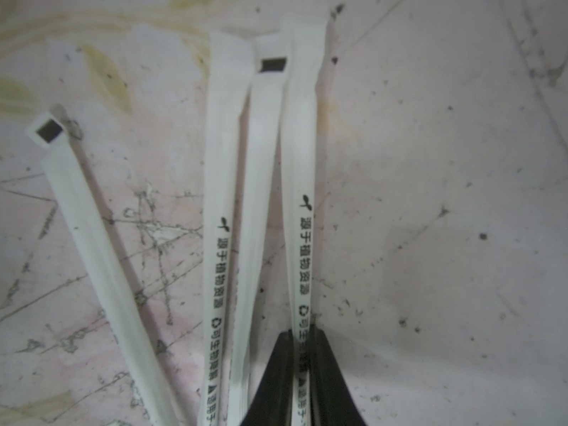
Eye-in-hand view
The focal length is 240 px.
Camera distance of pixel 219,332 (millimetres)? 101 mm from the camera.
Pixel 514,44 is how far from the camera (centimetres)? That's 7.2 cm.
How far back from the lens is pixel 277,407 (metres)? About 0.062 m from the camera.
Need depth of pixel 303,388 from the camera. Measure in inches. It's roughly 3.9 in from the lens.
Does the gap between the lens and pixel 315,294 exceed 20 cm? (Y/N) N.
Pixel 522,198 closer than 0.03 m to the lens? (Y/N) N.
